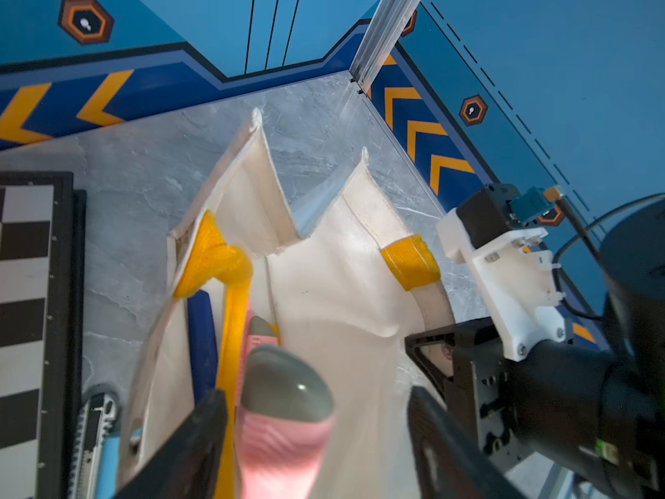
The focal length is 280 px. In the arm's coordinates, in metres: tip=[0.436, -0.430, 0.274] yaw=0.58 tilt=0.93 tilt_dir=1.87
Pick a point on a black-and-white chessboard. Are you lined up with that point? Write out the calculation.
Black-and-white chessboard: at (1, 366)
Where the gripper would land if it went straight down: (240, 384)
Gap right in the image ≈ -0.194 m
Gap up in the image ≈ 0.015 m
Image right, in the arm's axes = (cos(yaw), sin(yaw)) = (cos(0.58), sin(0.58)) = (0.836, 0.548)
Image up, in the arm's axes = (-sin(yaw), cos(yaw)) = (-0.548, 0.836)
Move = gap right × image right + gap up × image up = -0.194 × (0.836, 0.548) + 0.015 × (-0.548, 0.836) = (-0.170, -0.094) m
Goal = tip + move = (0.436, -0.430) + (-0.170, -0.094) = (0.266, -0.524) m
Distance to move = √((-0.170)² + (-0.094)²) = 0.194 m
Lined up (within 0.02 m)? 0.194 ≥ 0.02, so no
